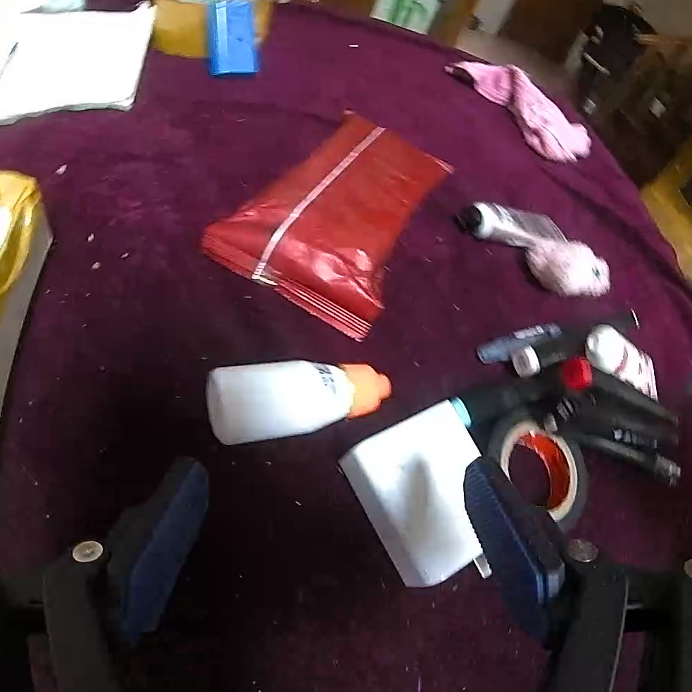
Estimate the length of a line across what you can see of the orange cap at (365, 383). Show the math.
True size ≈ 1.9 cm
Endpoints: (363, 364), (370, 411)
Size in pixels = √((370 − 363)² + (411 − 364)²) = 48 px
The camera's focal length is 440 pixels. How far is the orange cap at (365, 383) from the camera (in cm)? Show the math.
Distance from the camera = focal length × true size / size in pixels = 440 × 1.9 / 48 = 17.4 cm
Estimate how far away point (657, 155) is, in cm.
211.8
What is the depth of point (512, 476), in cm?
18.4
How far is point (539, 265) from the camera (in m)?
0.243
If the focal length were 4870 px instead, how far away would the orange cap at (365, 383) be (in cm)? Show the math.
Distance from the camera = focal length × true size / size in pixels = 4870 × 1.9 / 48 = 192.8 cm
